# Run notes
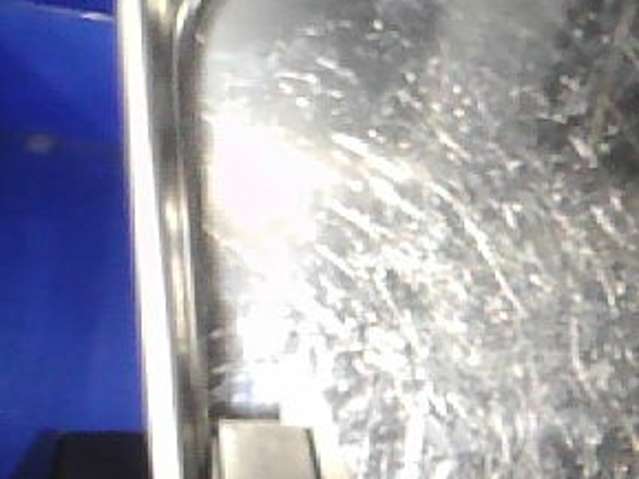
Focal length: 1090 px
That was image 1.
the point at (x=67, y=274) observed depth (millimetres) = 798
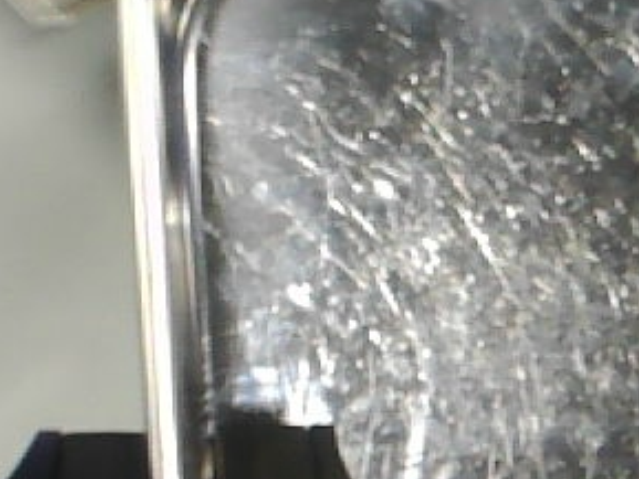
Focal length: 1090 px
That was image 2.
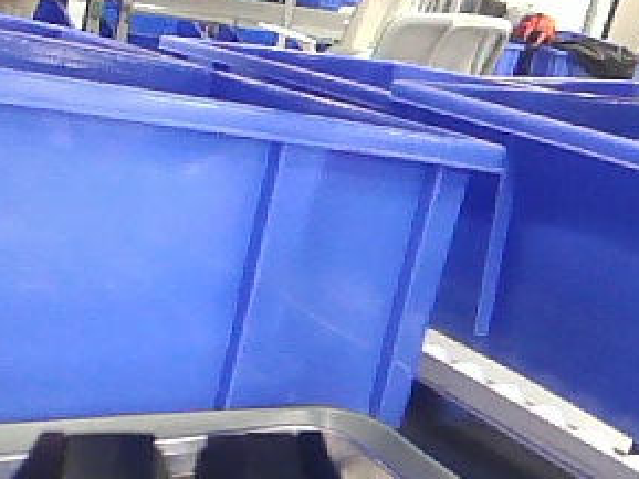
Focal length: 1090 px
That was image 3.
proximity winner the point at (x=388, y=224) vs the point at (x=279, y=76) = point at (x=388, y=224)
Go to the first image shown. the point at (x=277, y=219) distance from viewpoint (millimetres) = 149
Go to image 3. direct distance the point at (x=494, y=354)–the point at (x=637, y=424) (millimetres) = 90
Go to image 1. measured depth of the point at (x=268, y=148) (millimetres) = 154
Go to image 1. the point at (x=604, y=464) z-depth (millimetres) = 151
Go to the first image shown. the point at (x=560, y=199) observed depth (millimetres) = 159
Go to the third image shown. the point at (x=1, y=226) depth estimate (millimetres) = 485
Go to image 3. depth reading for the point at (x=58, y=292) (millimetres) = 516
